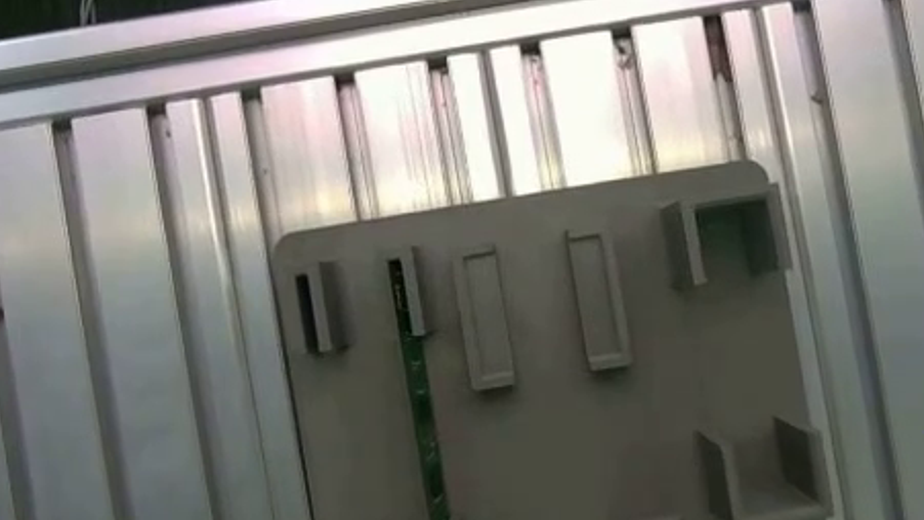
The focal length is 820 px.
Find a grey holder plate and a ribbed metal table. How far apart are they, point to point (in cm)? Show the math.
Grey holder plate: at (726, 269), depth: about 33.8 cm
Ribbed metal table: at (154, 371), depth: about 33.4 cm
Difference in the image plane: about 24.0 cm
Depth difference = 33.8 - 33.4 = 0.4 cm
Total distance = sqrt(difference in the image plane^2 + depth difference^2) = sqrt(24.0^2 + 0.4^2) = 24.0 cm
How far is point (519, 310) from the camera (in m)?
0.332
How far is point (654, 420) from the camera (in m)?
0.334
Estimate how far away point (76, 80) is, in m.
0.342
